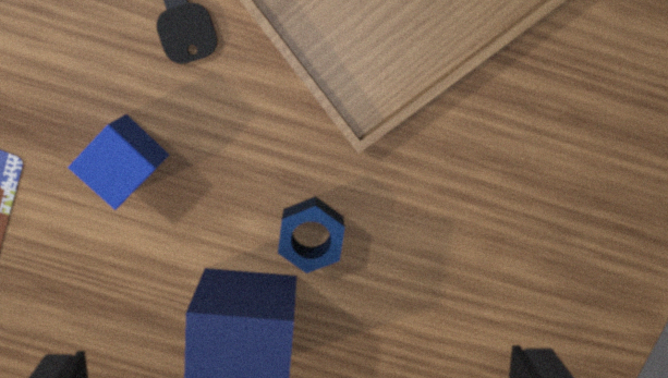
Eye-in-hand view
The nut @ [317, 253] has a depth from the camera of 0.254 m.
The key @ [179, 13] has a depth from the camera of 0.229 m.
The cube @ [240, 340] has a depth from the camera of 0.228 m.
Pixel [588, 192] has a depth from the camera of 0.258 m.
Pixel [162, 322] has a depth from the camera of 0.270 m.
